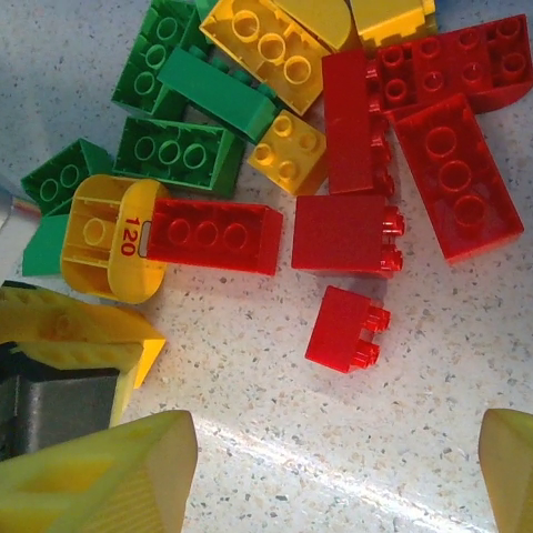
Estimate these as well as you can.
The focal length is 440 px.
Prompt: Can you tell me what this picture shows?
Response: Red, green and yellow toy building bricks are scattered on a pale speckled surface, with yellow gripper parts at the edges of the view.

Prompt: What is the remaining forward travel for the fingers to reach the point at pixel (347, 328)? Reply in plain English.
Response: Along the gripper's pointing direction, the point at pixel (347, 328) lies ahead of the fingertips by 7.8 centimeters.

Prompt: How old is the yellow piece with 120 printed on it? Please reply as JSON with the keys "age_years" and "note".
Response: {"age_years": null, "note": "The age can't be told from the photo."}

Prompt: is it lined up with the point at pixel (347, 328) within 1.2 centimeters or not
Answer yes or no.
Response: no

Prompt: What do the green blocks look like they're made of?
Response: They look like they're made of plastic.

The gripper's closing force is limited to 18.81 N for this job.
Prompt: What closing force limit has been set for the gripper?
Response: The closing force limit is 18.81 N.

